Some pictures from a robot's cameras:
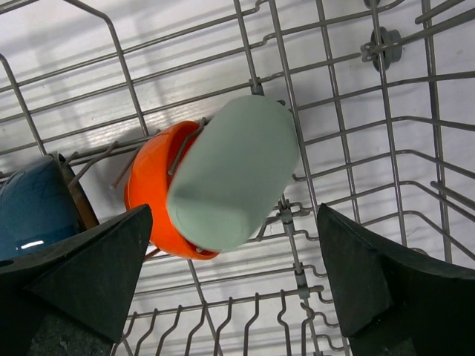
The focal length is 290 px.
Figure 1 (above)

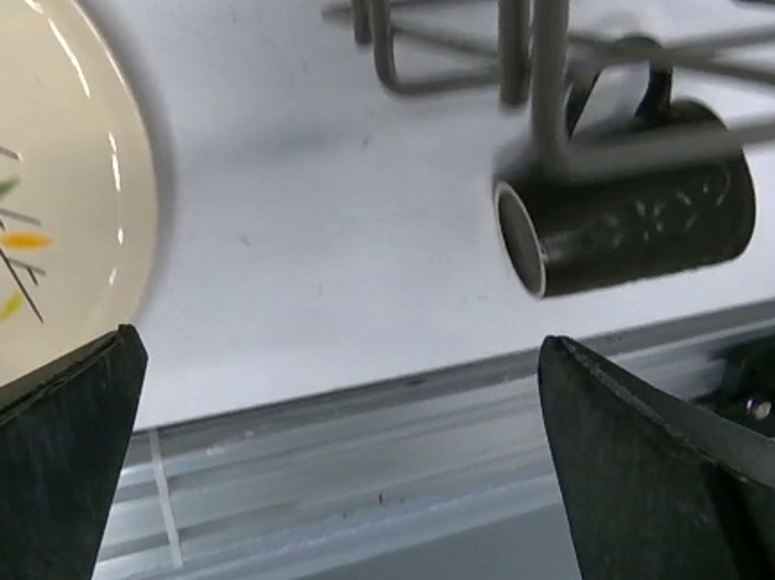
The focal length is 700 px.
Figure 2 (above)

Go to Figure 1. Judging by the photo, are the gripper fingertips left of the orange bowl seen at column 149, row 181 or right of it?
Right
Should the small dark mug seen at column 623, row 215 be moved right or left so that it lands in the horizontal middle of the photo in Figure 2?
Left
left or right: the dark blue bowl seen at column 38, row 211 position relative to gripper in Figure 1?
Left
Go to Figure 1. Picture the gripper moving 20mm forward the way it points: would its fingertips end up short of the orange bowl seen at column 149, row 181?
Yes
